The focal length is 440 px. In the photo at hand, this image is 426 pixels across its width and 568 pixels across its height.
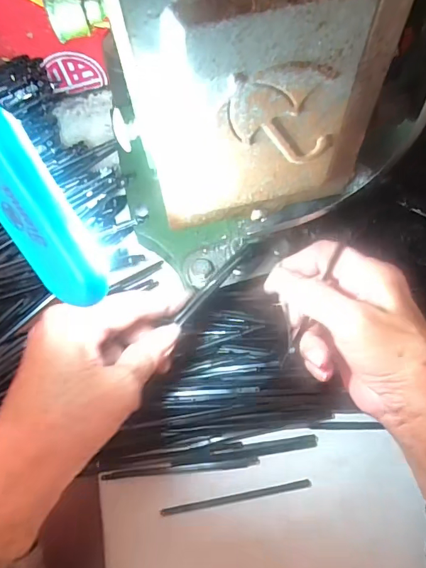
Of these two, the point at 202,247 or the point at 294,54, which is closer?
the point at 294,54

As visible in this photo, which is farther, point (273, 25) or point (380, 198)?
point (380, 198)

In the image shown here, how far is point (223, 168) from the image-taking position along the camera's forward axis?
176mm

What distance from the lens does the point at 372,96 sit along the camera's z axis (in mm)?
170

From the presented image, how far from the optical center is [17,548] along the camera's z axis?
20.7 cm

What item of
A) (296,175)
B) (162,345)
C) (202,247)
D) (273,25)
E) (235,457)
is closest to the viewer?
(273,25)

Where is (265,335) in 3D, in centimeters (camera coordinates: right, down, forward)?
(3.9, 3.8, 32.8)

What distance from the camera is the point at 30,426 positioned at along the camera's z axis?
199mm

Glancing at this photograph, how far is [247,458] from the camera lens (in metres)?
0.305

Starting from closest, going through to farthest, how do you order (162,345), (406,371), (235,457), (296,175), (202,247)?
(296,175)
(406,371)
(162,345)
(235,457)
(202,247)

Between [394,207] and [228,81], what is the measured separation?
254 mm

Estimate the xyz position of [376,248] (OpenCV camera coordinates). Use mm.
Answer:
(129, -28, 349)

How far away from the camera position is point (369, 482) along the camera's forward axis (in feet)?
0.961

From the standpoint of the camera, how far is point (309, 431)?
311 mm

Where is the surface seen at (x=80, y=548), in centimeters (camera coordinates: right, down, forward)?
(-8.5, 16.9, 28.3)

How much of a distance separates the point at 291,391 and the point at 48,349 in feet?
0.561

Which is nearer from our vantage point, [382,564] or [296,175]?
[296,175]

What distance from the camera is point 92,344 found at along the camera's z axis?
236 mm

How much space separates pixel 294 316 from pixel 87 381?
13.0 centimetres

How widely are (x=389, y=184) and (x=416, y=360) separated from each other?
0.173m

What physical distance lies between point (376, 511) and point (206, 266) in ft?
0.651

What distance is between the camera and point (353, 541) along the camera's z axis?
0.923 ft

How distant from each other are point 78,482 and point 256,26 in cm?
28.9
